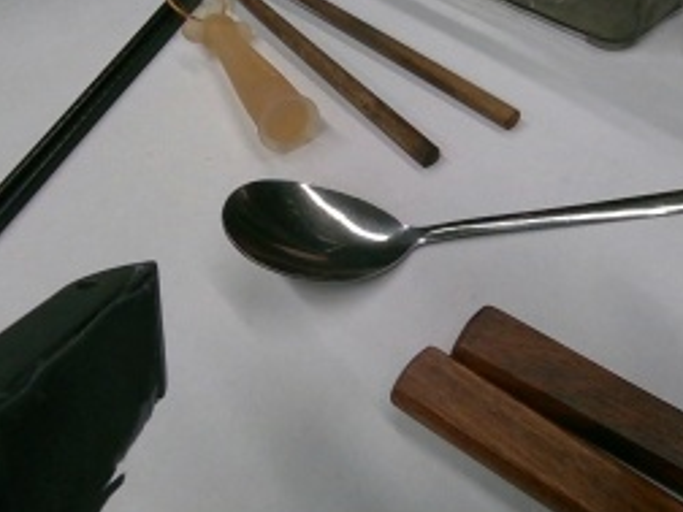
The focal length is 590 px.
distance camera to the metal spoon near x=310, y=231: 15.5 centimetres.
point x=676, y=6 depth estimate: 20.5 centimetres.
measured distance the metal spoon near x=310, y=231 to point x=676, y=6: 16.4 centimetres.
